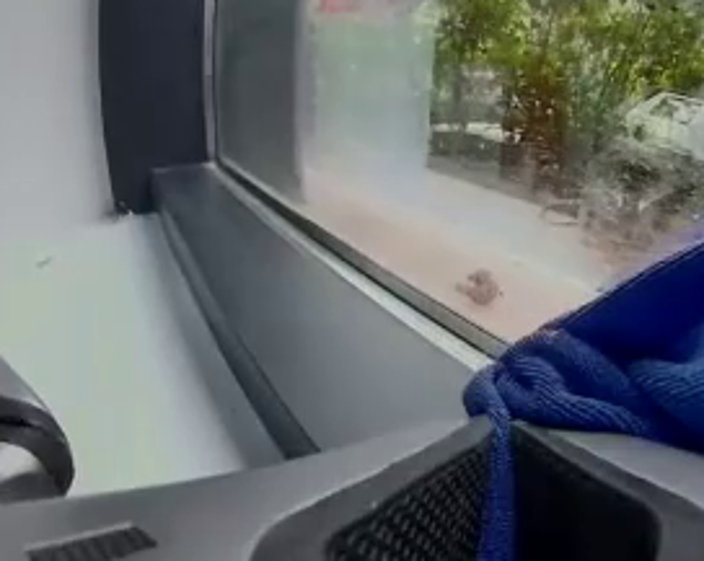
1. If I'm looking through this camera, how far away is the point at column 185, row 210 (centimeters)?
38.4cm.
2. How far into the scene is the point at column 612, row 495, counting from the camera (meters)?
0.059m.
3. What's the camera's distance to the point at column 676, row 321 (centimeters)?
7.6cm.
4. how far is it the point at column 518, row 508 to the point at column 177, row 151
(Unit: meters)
0.508m.
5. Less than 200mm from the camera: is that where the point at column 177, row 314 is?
No.
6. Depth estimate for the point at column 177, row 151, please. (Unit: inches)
18.8in.
